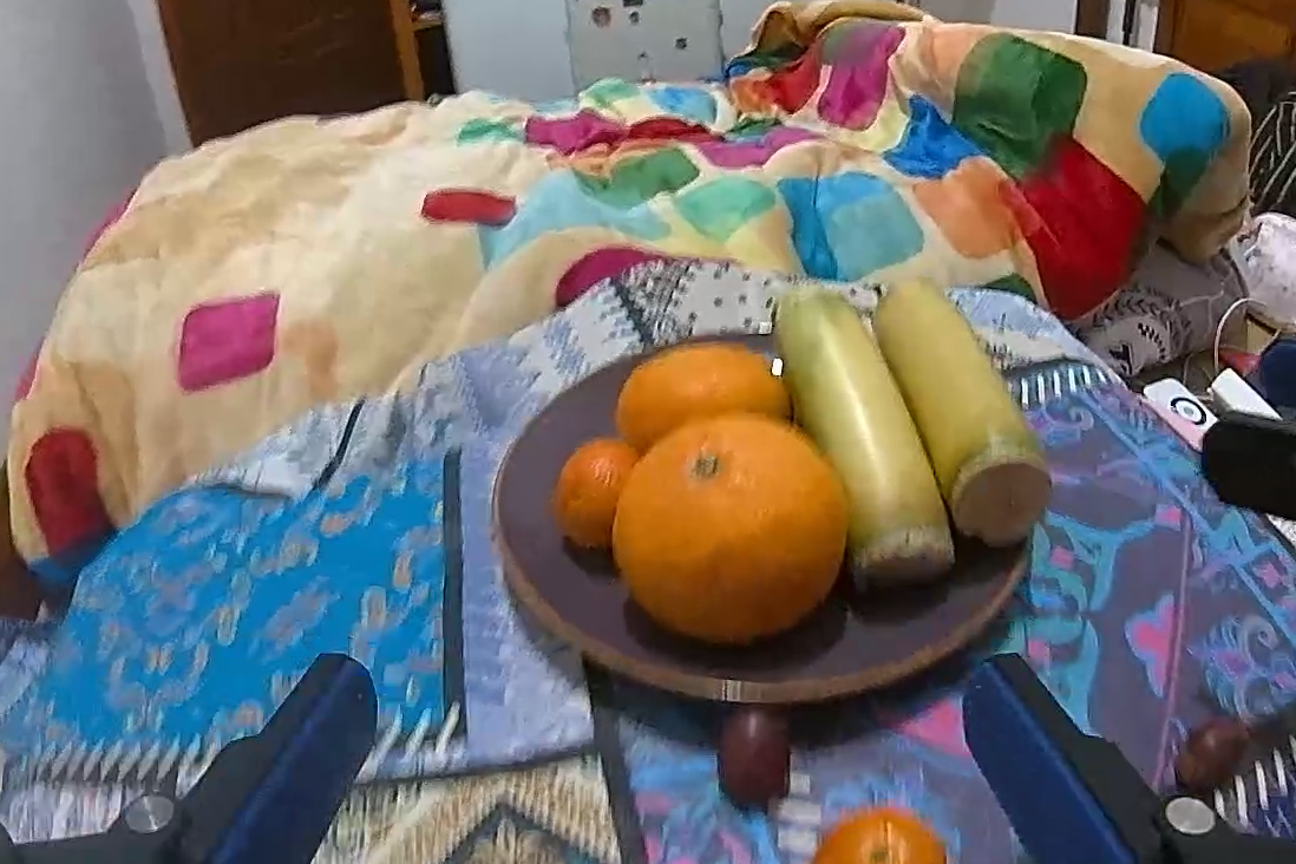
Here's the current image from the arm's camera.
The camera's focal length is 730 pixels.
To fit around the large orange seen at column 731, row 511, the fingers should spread 6 cm.
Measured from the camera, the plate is 21 cm away.
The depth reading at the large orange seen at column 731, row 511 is 19 cm.
